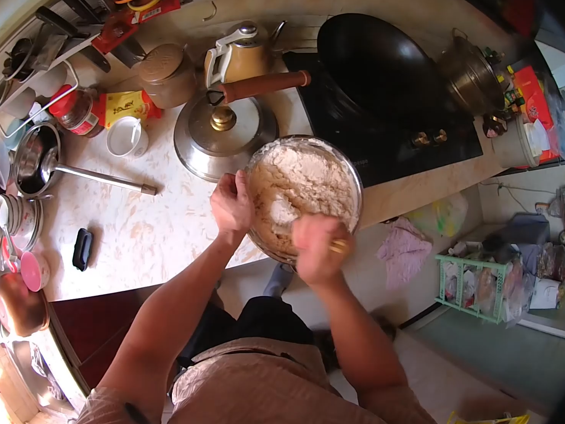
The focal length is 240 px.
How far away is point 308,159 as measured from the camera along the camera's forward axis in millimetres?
437

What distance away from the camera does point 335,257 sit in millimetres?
255

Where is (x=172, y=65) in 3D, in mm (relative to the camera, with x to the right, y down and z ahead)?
(-209, -292, 359)

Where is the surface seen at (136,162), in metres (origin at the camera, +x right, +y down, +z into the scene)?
(-0.347, -0.121, 0.473)

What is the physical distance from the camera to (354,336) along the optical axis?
0.282 m

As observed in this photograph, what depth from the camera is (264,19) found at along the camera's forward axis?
0.430 meters

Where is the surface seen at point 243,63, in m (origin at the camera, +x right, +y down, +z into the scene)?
(-0.078, -0.334, 0.447)

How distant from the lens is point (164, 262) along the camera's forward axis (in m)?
0.473

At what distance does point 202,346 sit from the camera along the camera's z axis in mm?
453

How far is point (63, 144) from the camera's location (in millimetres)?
447

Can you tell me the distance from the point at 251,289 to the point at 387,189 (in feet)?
2.957

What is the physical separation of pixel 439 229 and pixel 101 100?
1386 mm

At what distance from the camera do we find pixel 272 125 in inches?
20.05

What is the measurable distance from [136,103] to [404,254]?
136.0 cm

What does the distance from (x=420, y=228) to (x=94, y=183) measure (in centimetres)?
145.4

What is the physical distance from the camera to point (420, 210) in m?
1.125

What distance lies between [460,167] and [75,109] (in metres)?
1.070
